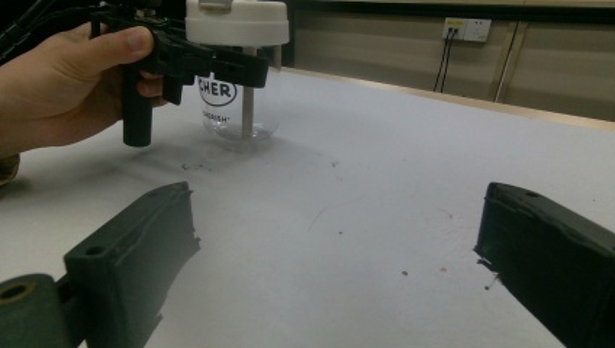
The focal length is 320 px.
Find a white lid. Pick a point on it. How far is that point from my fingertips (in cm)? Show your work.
Where the fingertips would meet: at (332, 192), depth ≈ 11.2 cm
White lid: at (250, 25), depth ≈ 23.3 cm
Ahead = object depth − fingertip depth = 23.3 − 11.2 = 12.1 cm
Right of the fingertips ≈ -5.1 cm
Down from the fingertips ≈ -11.7 cm
Total distance = √(ahead² + right² + down²) = √(12.1² + (-5.1)² + (-11.7)²) = 17.6 cm
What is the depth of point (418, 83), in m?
1.49
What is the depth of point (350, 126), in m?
0.35
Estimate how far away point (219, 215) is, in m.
0.22
